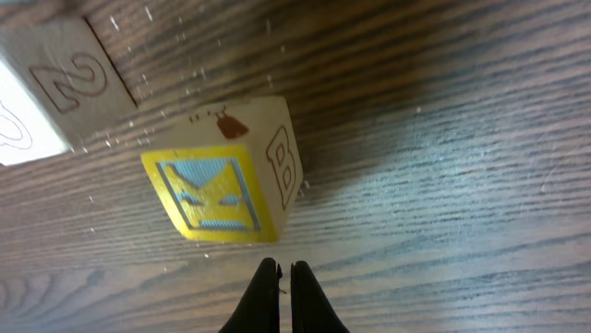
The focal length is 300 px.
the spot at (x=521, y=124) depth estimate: 7.7 cm
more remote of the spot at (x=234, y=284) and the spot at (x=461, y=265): the spot at (x=234, y=284)
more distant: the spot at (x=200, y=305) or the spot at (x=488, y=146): the spot at (x=200, y=305)
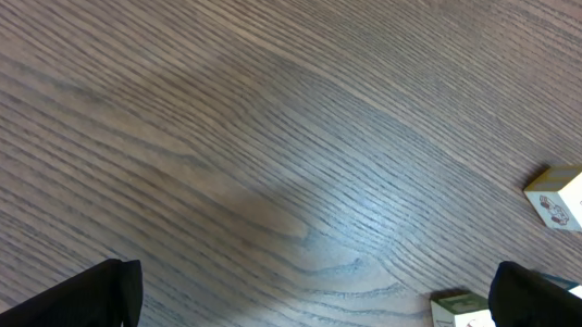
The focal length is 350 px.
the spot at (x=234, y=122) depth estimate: 22.0 cm
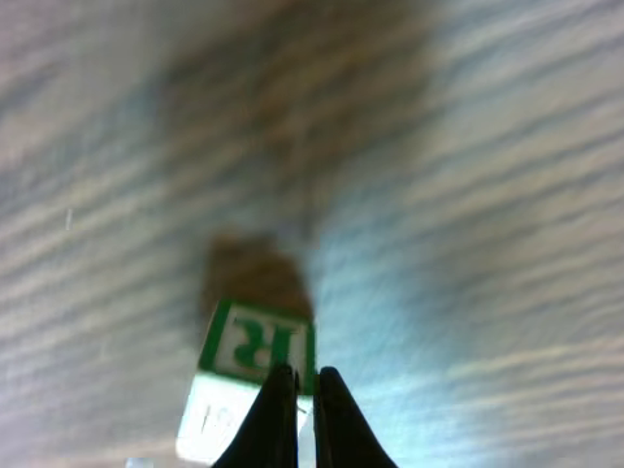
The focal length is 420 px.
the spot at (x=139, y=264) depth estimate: 11.8 cm
